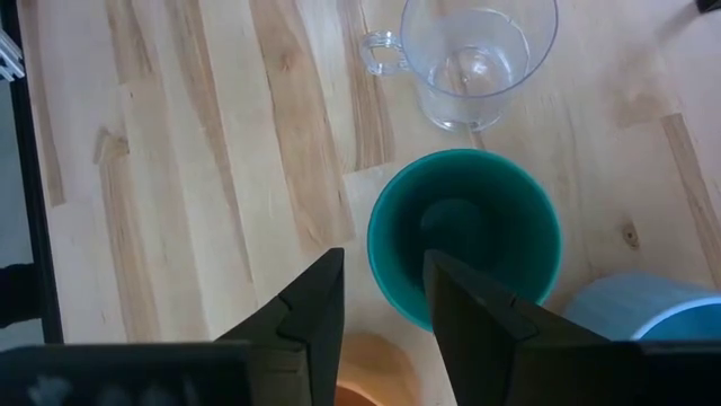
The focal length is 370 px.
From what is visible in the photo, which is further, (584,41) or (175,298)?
(175,298)

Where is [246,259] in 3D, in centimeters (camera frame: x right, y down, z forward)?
(-8.8, 4.6, 28.7)

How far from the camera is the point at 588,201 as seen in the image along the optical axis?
0.775 ft

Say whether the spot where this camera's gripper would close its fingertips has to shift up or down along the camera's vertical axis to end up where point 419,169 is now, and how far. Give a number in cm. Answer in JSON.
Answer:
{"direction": "up", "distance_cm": 3.2}

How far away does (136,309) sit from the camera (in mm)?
307

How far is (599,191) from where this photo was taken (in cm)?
23.5

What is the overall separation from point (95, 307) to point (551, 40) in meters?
0.415

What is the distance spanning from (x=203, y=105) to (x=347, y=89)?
0.403ft

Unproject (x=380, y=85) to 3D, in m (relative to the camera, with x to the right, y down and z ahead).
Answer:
(0.016, -0.085, 0.270)

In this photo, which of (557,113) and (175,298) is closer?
(557,113)

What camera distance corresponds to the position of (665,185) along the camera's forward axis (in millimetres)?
227

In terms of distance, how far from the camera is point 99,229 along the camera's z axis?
319mm

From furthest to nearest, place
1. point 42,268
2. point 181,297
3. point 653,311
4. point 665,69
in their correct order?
point 42,268, point 181,297, point 665,69, point 653,311

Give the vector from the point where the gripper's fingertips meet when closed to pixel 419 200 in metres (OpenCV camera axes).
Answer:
(0.026, -0.019, 0.110)

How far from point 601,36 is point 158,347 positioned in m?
0.298

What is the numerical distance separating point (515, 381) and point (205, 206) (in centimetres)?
28.1

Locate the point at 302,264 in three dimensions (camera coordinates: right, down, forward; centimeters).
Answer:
(-4.2, 4.7, 27.7)

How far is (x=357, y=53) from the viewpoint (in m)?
0.276

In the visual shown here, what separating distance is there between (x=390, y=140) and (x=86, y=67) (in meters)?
0.289

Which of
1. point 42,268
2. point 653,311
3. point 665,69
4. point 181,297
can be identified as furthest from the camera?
point 42,268

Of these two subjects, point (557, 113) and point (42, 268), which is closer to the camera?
point (557, 113)

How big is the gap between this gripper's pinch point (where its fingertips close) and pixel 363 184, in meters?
0.163

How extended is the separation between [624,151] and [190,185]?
1.038 ft

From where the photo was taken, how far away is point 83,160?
326 mm

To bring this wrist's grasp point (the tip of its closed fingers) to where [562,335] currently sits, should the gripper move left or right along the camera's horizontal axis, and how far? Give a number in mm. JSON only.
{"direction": "right", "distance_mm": 24}

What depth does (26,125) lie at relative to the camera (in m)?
0.342

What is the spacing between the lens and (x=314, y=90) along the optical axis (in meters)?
0.282
